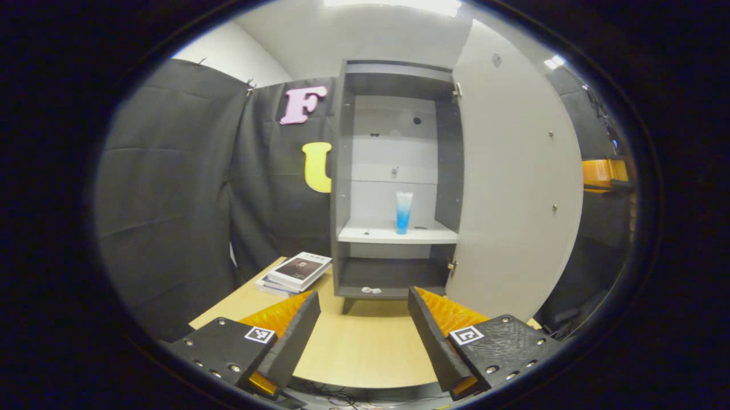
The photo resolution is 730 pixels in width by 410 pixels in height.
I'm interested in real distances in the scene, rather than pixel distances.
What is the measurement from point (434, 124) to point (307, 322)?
0.915 m

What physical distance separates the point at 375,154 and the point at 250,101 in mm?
1123

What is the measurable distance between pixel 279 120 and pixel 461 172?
3.740 ft

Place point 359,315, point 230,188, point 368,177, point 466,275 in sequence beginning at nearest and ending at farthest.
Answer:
point 466,275
point 359,315
point 368,177
point 230,188

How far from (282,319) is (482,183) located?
0.473 metres

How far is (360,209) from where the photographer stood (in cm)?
81.2

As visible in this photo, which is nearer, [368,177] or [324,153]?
[368,177]

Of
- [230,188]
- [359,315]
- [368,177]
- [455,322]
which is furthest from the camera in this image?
[230,188]

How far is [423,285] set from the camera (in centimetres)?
56.4

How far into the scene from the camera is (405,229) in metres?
0.560

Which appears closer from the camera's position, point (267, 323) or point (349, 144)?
point (267, 323)

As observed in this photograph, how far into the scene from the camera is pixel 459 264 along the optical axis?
461 mm

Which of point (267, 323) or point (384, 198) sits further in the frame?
point (384, 198)

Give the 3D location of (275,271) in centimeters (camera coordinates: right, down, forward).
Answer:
(-37.2, 30.7, 66.7)

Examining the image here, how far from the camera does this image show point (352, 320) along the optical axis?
54.6cm

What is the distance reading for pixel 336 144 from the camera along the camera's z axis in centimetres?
46.9

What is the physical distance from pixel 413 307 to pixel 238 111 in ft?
5.087

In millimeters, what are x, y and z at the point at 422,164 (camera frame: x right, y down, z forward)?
(264, -219, 765)

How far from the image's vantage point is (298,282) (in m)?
0.617

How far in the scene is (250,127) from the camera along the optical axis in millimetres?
974

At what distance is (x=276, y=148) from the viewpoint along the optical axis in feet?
3.295

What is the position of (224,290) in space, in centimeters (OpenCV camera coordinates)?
(-90.3, 61.5, 80.6)

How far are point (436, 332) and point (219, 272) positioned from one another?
49.80 inches
